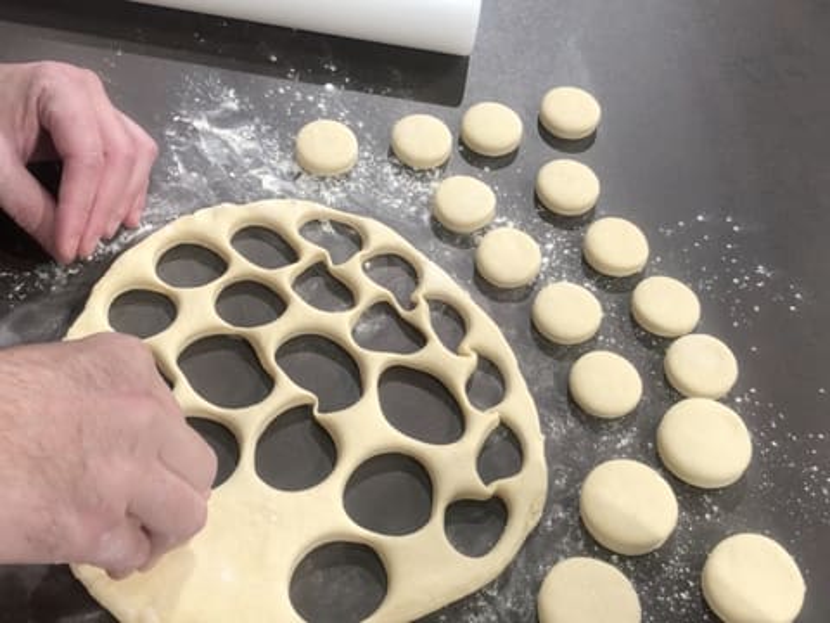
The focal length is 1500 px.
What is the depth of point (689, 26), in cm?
135.8
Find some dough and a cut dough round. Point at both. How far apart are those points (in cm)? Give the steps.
Dough: at (704, 443), depth ≈ 105.1 cm
Cut dough round: at (628, 507), depth ≈ 101.2 cm
Offset across the image ≈ 7.1 cm
Depth offset = 105.1 - 101.2 = 3.9 cm
Total distance = √(offset across the image² + depth offset²) = √(7.1² + 3.9²) = 8.1 cm
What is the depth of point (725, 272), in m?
1.17
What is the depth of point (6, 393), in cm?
83.6
